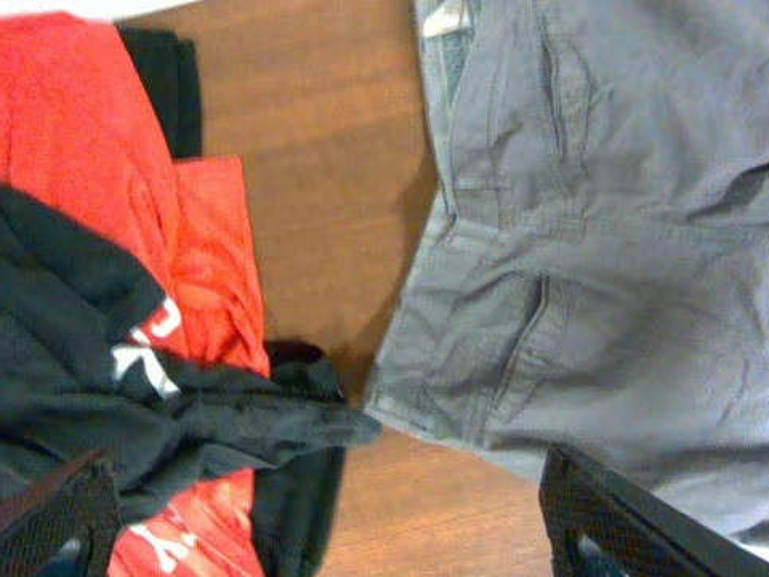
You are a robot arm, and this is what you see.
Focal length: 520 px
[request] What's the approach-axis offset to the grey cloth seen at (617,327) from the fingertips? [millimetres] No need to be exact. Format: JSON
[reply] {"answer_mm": 301}
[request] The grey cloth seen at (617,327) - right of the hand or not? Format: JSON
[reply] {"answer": true}
